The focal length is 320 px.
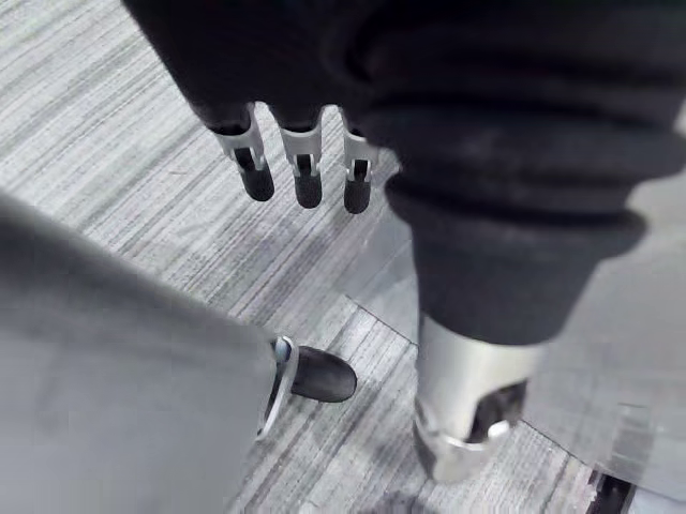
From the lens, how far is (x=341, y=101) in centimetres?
6.1

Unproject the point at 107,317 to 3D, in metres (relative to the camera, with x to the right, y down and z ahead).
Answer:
(-0.104, 0.021, 0.139)

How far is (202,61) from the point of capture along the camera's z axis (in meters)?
0.061

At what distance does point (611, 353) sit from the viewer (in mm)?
175

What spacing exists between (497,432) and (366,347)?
0.437 m

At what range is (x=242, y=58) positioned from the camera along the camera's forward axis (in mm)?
58

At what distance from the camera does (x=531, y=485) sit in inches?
18.77

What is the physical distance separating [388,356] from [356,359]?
50mm

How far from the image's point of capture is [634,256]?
0.111m

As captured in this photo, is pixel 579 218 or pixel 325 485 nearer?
pixel 579 218

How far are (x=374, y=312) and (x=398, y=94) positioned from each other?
446 millimetres

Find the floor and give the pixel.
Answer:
(130, 150)

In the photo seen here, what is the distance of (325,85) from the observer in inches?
2.30

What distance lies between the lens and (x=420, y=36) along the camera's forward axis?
43 millimetres

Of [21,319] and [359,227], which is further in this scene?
[359,227]

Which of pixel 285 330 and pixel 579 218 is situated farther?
pixel 285 330

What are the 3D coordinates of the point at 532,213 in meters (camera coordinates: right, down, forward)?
(0.026, -0.008, 0.046)

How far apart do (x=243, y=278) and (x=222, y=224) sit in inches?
3.87
